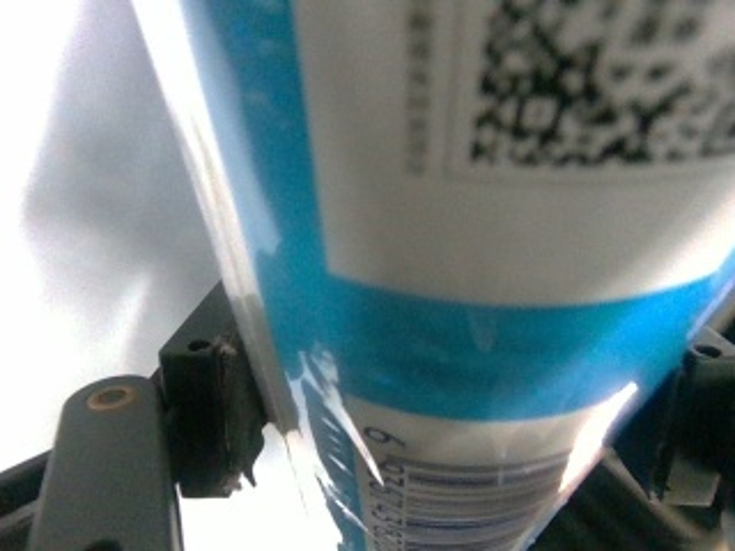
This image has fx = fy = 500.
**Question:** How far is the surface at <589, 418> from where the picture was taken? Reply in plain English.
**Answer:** About 62mm from the camera.

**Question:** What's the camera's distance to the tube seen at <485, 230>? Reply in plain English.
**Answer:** 41mm, roughly.

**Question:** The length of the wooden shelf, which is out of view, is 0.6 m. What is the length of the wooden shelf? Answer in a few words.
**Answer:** 0.6 m

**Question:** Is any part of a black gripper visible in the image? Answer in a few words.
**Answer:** Yes, on both sides.

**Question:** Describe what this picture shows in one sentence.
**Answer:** A close-up of a shiny blue and white tube-like package with printed codes on it, between the black jaws of a gripper, against a bright background.

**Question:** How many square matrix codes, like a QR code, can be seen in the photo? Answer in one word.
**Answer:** One

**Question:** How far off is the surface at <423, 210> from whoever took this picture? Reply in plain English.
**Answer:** It's about 40mm away.

